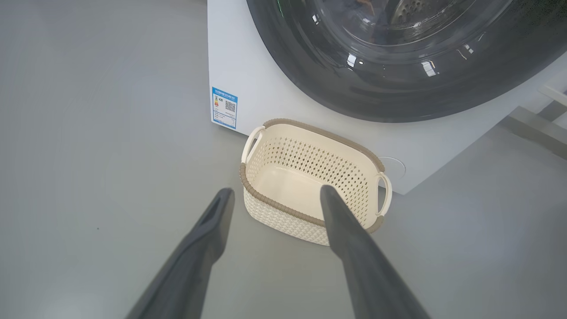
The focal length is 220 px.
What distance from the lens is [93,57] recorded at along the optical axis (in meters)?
0.608

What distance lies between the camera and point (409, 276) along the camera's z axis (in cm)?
44.4

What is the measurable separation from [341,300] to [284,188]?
0.245 metres

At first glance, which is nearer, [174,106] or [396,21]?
[396,21]

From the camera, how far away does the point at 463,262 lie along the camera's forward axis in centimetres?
49.8

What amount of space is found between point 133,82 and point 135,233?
442 millimetres

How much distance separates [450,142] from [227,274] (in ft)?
1.594

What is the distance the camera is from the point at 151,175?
445mm

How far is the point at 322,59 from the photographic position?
0.351 metres

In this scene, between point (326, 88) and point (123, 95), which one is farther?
point (123, 95)

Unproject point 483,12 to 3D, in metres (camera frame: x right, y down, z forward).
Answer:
(0.264, -0.190, 0.266)

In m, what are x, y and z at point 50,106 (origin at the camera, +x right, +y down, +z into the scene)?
(-0.551, -0.117, 0.480)

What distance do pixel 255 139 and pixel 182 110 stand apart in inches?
9.87

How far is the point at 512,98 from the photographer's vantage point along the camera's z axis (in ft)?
1.085

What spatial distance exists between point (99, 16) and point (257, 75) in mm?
781

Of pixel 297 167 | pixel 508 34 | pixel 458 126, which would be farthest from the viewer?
pixel 297 167

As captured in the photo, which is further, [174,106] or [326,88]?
[174,106]

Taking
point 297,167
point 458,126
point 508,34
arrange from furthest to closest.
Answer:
point 297,167, point 458,126, point 508,34

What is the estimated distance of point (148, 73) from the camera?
0.630m

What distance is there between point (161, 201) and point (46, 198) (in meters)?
0.196

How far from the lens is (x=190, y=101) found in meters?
0.606

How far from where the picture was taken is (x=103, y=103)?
525 millimetres

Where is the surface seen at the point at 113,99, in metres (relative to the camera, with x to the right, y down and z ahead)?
(-0.439, -0.147, 0.541)
